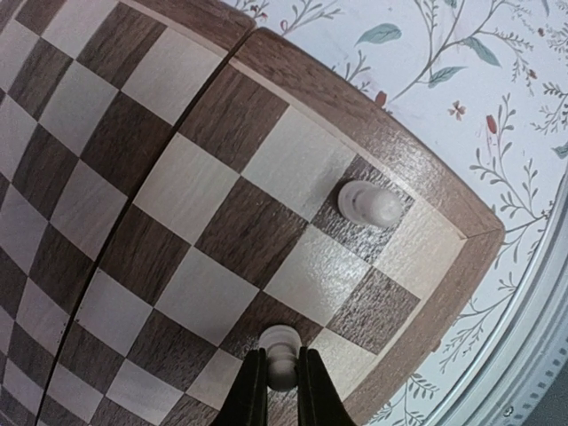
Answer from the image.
depth at the spot at (181,295): 4.2 inches.
the spot at (387,365) distance to camera: 4.6 inches.
the spot at (220,234) depth estimate: 4.1 inches.
distance camera to the spot at (364,140): 4.2 inches.
